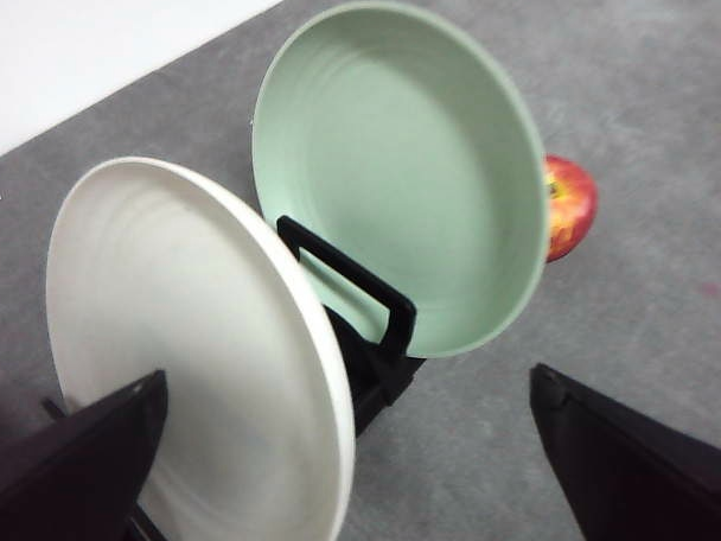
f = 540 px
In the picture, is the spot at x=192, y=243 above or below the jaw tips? above
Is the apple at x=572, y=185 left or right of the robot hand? right
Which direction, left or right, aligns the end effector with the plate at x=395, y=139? right
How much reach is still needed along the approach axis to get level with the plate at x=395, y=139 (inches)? 8.0 in
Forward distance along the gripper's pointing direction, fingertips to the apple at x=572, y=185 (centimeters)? 24.6 cm
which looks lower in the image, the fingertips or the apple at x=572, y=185 the fingertips
